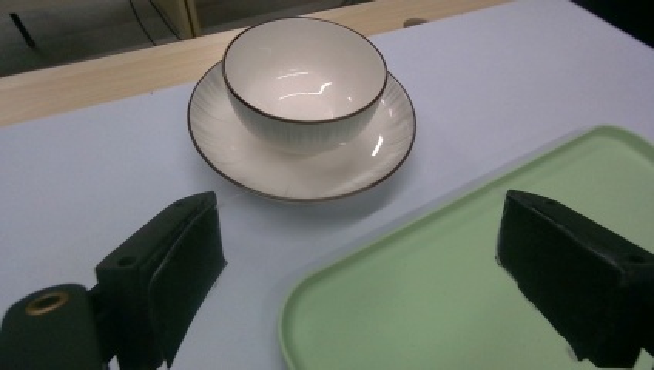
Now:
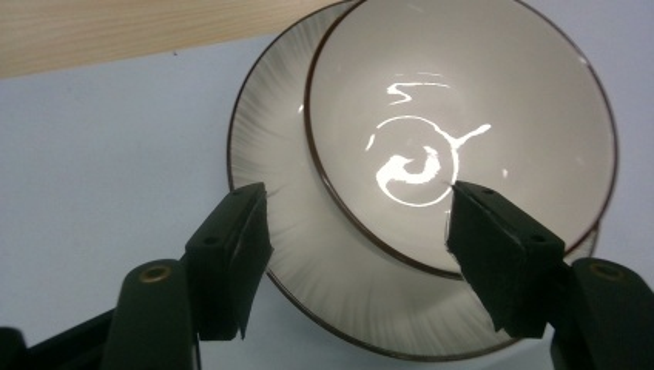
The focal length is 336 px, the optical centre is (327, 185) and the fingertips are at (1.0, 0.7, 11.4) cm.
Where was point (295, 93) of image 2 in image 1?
[227, 97]
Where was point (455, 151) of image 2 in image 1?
[320, 99]
